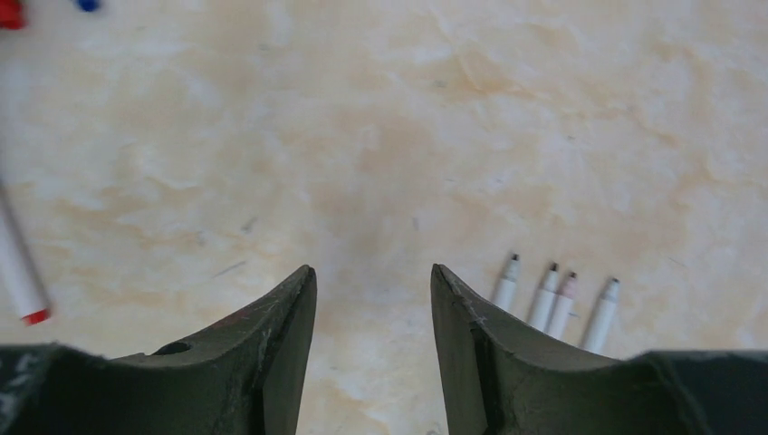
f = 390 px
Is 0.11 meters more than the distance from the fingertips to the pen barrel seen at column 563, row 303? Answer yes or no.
no
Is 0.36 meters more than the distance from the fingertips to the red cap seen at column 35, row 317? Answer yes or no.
yes
